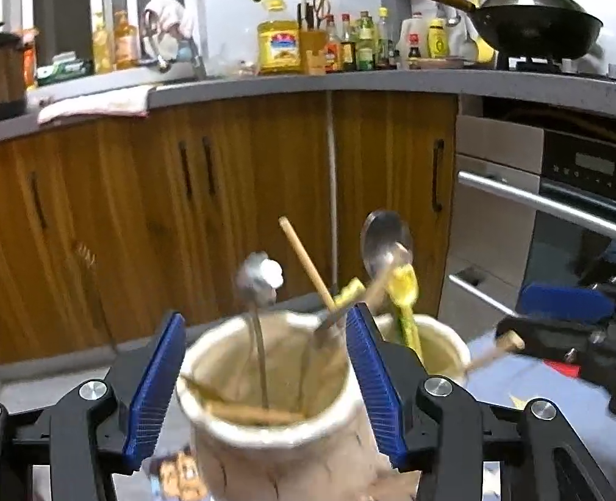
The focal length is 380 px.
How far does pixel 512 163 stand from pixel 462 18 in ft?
2.775

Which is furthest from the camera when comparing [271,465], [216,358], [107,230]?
[107,230]

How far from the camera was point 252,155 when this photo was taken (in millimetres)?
994

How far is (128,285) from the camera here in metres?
0.963

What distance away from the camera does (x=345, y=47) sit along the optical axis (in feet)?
3.879

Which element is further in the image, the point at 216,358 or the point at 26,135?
the point at 26,135

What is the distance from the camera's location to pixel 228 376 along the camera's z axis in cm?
17.9

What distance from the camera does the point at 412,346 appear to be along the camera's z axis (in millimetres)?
237

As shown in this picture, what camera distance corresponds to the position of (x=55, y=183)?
2.518 ft

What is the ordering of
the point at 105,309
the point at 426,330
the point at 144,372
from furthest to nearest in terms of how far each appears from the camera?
the point at 105,309 > the point at 426,330 > the point at 144,372

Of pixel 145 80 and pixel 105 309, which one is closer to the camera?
pixel 105 309

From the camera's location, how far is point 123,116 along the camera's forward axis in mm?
794

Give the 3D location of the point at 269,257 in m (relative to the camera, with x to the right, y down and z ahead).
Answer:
(-0.117, 0.022, 1.142)

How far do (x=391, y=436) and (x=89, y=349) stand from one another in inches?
45.48

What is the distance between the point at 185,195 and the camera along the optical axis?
94.6 centimetres

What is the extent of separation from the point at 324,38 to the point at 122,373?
1.442 metres

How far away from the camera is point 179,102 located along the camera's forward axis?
2.702ft

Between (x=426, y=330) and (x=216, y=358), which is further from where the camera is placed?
(x=426, y=330)

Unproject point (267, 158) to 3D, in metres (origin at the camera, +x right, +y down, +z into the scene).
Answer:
(-0.111, -0.255, 1.016)

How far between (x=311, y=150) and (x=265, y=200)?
0.198m

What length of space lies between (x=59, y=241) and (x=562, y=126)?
1127 mm

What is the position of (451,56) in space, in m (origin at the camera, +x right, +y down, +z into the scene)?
(0.499, -0.634, 1.077)

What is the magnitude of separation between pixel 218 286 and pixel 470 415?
1.070 metres
